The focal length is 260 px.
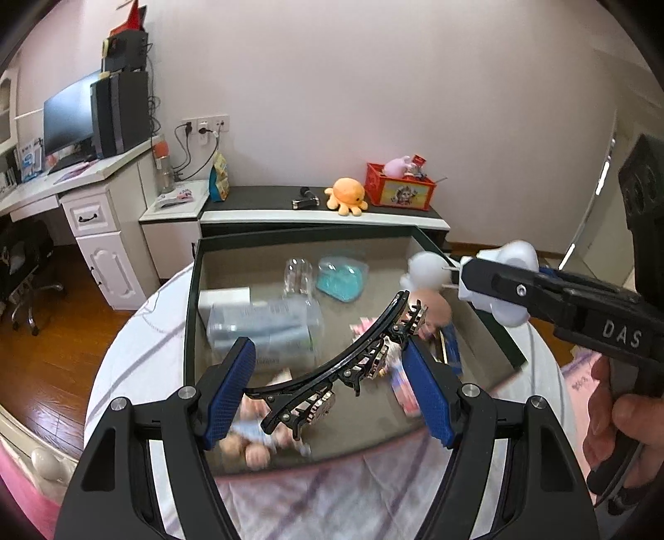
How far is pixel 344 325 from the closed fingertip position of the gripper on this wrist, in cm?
13.3

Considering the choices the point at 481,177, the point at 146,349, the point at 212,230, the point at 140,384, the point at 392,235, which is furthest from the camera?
the point at 481,177

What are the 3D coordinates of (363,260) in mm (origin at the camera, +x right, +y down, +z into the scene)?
(50, -18, 339)

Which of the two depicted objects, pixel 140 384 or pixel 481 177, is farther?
pixel 481 177

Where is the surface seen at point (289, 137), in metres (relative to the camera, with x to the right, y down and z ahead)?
(-0.180, -0.674, 1.135)

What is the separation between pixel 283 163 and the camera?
47.90 inches

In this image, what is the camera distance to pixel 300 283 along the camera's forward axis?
250 mm

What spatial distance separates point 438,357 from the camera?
0.745ft

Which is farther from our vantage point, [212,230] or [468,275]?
[212,230]

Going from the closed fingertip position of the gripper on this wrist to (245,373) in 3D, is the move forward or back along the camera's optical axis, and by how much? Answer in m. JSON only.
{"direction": "back", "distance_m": 0.028}

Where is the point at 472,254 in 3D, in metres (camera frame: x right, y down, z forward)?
(1.150, -0.151, 1.769)

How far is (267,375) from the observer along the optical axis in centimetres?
20.3

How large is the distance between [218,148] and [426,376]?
4.386 feet

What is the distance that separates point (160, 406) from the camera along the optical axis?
0.064 m

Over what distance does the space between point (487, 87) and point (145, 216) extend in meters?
1.966

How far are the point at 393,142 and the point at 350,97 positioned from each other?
341mm

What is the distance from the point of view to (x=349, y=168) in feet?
4.230

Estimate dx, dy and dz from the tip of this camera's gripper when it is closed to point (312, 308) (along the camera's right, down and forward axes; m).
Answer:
(-0.010, -0.008, 0.070)

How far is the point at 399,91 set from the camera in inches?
40.49

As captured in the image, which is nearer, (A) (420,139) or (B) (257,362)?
(B) (257,362)

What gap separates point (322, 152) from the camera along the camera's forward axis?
1.212 meters

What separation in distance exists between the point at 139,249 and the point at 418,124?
1.525 m

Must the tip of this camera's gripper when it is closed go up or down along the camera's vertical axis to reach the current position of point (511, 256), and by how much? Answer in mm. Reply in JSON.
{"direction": "up", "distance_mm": 44}

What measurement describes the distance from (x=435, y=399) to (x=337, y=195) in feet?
3.597

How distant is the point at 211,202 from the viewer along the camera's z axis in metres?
1.077

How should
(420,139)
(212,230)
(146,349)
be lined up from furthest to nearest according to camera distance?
(420,139), (212,230), (146,349)

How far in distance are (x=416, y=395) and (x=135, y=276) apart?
1.191 meters
